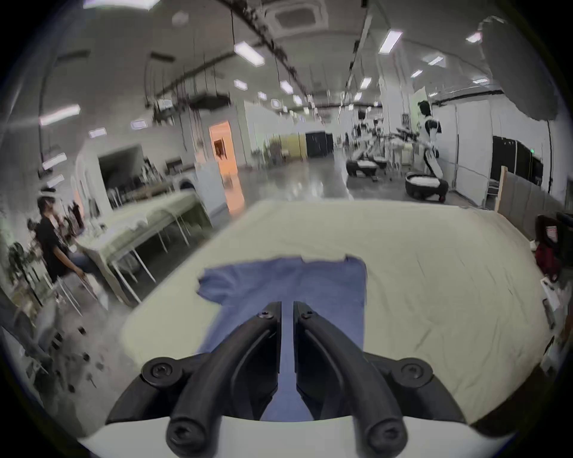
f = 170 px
[request] Tell me the distance between point column 426, row 199 and point column 364, row 183.
A. 1.35 meters
B. 2.23 meters
[reply] A
[request] Can you tell how far point column 179, row 239 is from the camera?
A. 1.80 meters
B. 0.97 meters
C. 0.28 meters
D. 0.52 meters
[reply] A
[request] What's the depth to point column 158, row 241?
A. 4.04 meters
B. 1.84 meters
C. 0.38 meters
D. 0.84 meters
[reply] B
[request] Guess how far point column 364, row 183 is from the lens.
A. 1.49 meters
B. 3.11 meters
[reply] B
[request] Find the distance between point column 184, row 331 and the camera.
A. 0.23 meters
B. 0.15 meters
C. 0.34 meters
D. 0.10 meters
[reply] C
[request] Give the depth of point column 157, row 300 relative to the camera.
A. 0.43 meters
B. 0.85 meters
C. 0.22 meters
[reply] A
